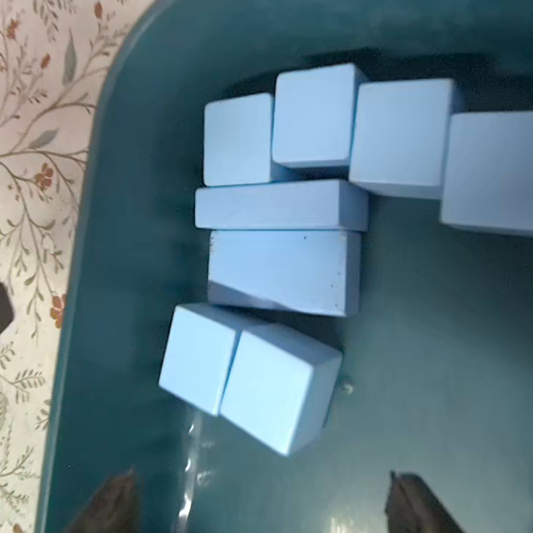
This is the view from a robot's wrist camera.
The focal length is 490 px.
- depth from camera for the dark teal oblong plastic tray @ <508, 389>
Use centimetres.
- It's roughly 15.6 centimetres from the lens.
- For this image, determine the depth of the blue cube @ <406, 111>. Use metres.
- I'd estimate 0.148 metres.
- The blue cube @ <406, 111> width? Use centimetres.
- I'd estimate 2.8 centimetres.
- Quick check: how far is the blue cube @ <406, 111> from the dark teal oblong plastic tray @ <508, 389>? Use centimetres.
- Approximately 8.9 centimetres.
